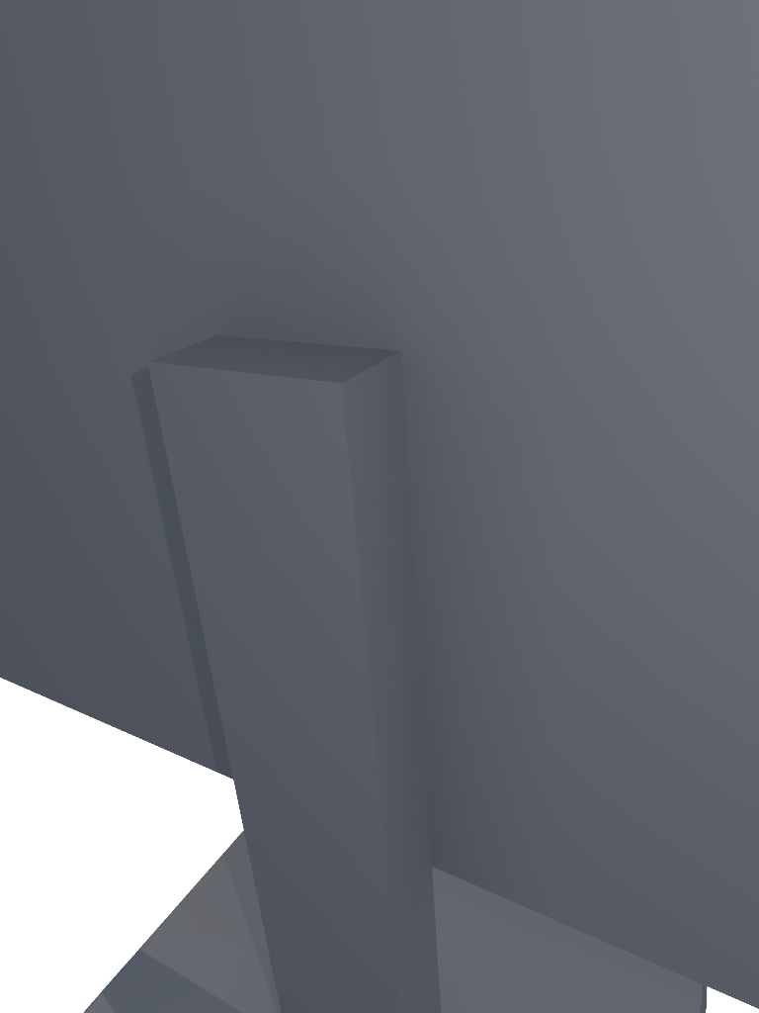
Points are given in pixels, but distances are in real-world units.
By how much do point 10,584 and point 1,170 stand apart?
6.54 inches

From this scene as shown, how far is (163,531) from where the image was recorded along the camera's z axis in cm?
25.5

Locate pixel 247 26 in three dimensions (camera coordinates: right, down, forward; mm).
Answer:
(-28, -102, 167)

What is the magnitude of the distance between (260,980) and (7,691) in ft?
0.967

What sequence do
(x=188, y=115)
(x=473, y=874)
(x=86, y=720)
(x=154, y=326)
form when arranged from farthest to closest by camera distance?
(x=86, y=720) → (x=473, y=874) → (x=154, y=326) → (x=188, y=115)

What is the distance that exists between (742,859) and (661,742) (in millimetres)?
35

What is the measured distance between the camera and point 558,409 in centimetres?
16.7

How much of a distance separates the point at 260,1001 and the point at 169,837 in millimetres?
113

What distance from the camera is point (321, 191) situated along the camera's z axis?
174 mm

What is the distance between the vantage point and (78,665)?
0.321 metres

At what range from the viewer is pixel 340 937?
0.826 ft

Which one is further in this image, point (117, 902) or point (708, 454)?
point (117, 902)

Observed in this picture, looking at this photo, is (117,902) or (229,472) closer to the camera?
(229,472)

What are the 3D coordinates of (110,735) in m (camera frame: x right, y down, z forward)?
(-0.166, 0.141, 0.485)

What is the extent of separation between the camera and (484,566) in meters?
0.194

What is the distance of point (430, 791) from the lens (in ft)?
0.789

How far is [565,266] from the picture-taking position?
15.4 cm

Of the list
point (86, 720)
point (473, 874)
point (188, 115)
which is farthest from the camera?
point (86, 720)

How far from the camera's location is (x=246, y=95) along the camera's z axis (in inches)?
6.84

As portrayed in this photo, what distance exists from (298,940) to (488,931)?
0.365 feet

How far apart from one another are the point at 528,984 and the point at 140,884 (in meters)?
0.190

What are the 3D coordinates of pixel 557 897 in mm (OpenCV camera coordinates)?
(52, 115, 231)
